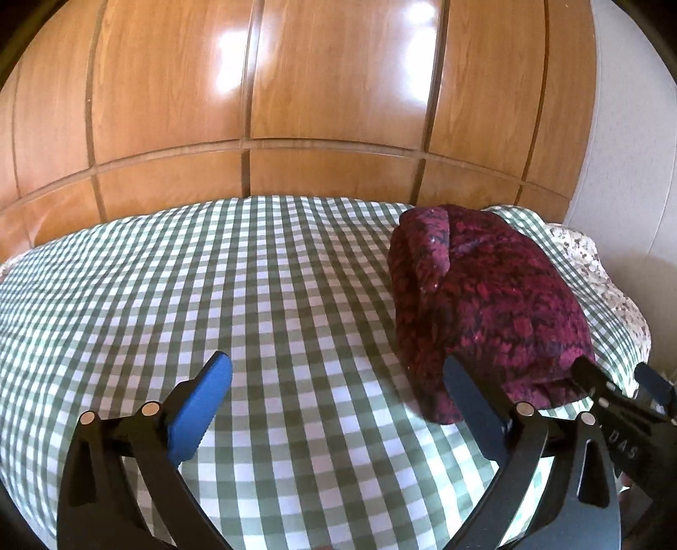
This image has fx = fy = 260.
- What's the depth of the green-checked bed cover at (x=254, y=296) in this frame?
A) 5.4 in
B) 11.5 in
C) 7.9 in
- B
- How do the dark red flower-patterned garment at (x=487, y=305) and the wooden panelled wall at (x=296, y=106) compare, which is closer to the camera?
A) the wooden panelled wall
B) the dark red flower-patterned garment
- B
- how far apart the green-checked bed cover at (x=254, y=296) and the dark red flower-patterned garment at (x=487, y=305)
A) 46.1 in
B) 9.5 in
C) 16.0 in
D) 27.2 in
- B
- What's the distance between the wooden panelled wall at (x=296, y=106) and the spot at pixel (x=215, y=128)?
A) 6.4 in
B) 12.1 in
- A
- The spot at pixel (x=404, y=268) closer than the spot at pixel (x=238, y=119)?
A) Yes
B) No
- A
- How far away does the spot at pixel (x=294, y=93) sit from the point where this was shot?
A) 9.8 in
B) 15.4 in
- B
